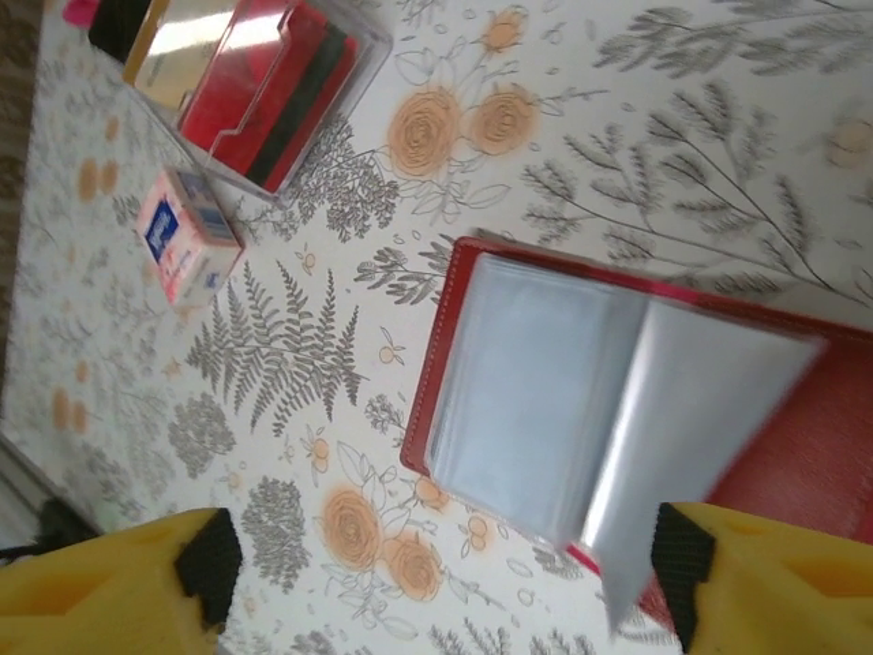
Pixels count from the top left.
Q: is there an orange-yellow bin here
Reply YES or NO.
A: NO
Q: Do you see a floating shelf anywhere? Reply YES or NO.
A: NO
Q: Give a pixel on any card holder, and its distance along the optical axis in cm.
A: <546, 396>, 19.5 cm
